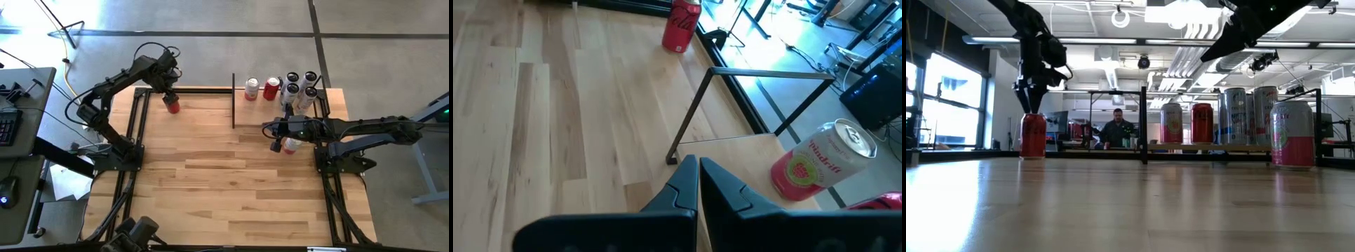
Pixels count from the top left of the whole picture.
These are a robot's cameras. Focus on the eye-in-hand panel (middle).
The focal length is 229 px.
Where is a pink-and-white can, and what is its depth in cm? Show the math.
Position in the image: (817, 162)
Opposite edges: (808, 136), (835, 183)
Size in pixels = sqrt((835 - 808)**2 + (183 - 136)**2) = 54 px
Real size ~ 6.2 cm
Depth = focal length * real size / size in pixels = 229 * 6.2 / 54 = 26.3 cm
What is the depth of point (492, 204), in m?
0.25
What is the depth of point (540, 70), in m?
0.39
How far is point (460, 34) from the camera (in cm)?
38.4
